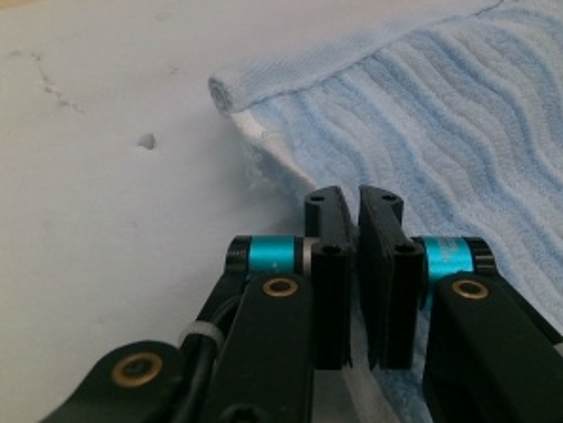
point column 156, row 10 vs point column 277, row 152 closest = point column 277, row 152
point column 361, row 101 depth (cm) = 13
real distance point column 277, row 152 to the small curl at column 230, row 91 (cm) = 3
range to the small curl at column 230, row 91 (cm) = 13
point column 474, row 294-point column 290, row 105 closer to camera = point column 474, row 294
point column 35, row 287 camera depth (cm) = 11
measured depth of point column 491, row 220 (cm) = 10
